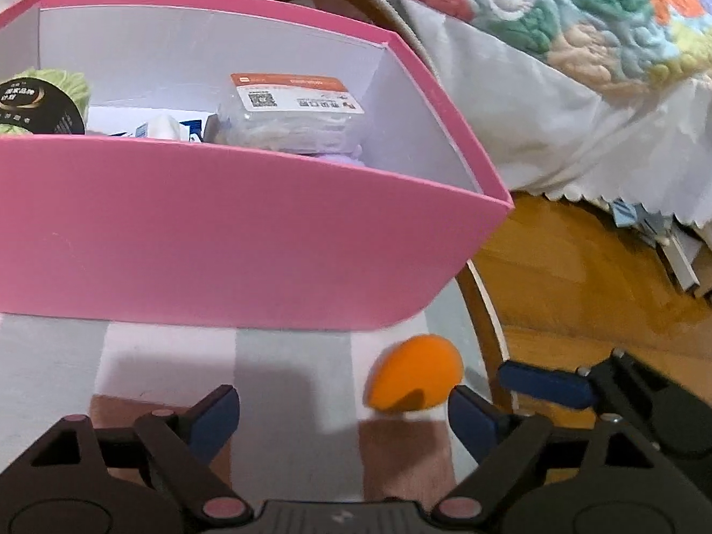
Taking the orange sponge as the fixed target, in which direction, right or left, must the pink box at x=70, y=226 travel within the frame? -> right
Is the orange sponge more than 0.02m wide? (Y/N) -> Y
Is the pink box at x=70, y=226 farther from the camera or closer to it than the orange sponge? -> closer
